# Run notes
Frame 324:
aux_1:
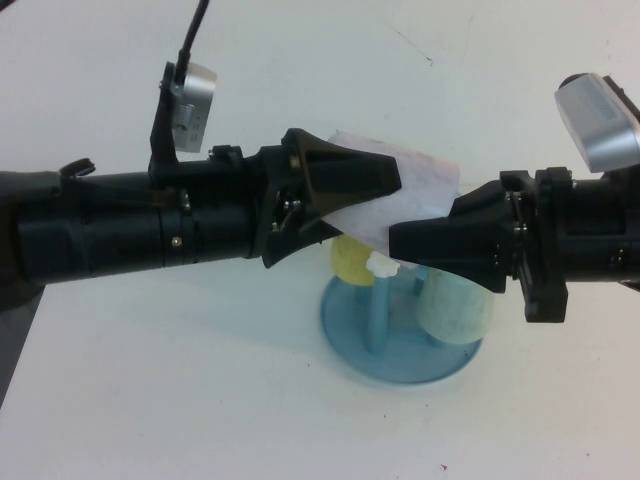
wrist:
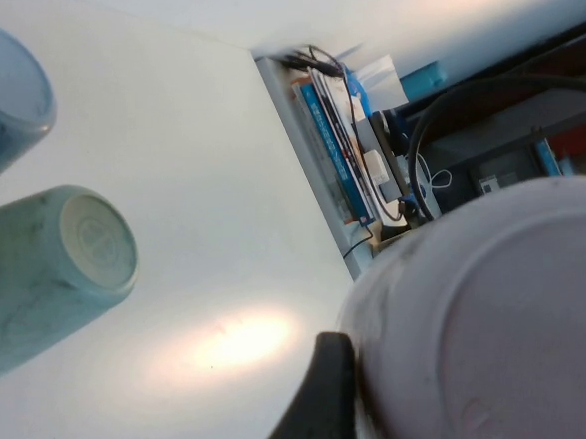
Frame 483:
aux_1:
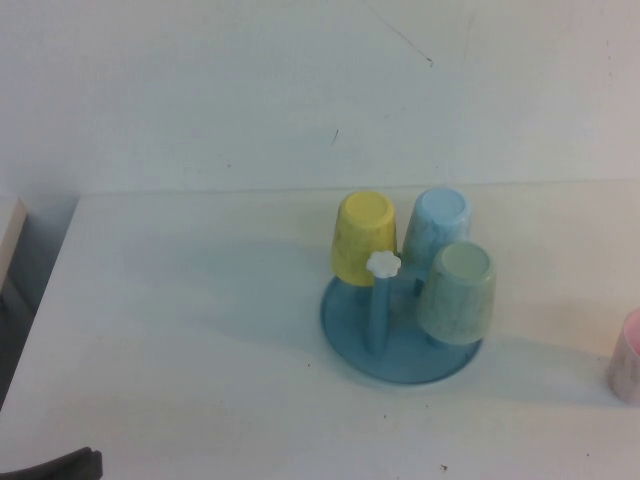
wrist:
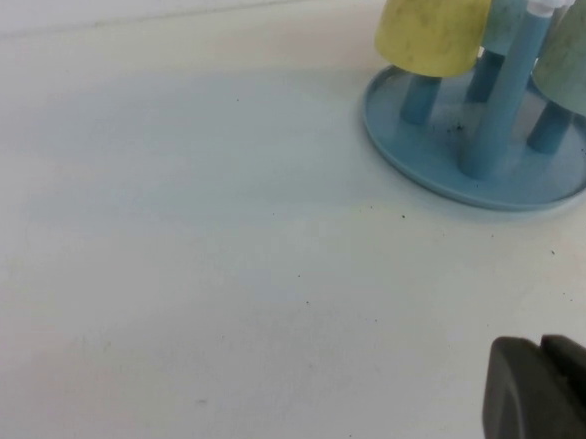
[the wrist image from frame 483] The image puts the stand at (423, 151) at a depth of 46.0 cm.
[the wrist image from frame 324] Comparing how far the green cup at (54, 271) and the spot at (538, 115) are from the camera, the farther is the spot at (538, 115).
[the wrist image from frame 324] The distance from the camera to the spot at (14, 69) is 25.9 cm.
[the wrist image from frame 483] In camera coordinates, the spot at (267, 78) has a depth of 51.8 cm.
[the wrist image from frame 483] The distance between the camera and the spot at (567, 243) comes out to 41.3 cm.
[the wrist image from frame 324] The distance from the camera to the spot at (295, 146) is 108.1 cm.
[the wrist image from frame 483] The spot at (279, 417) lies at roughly 30.4 cm from the camera.
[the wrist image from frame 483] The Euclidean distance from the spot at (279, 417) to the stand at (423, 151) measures 24.2 cm.
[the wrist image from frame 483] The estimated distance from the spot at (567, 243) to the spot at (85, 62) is 39.9 cm.
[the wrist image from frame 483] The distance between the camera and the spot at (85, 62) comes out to 50.7 cm.
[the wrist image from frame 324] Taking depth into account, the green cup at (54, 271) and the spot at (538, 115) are 286.9 cm apart.
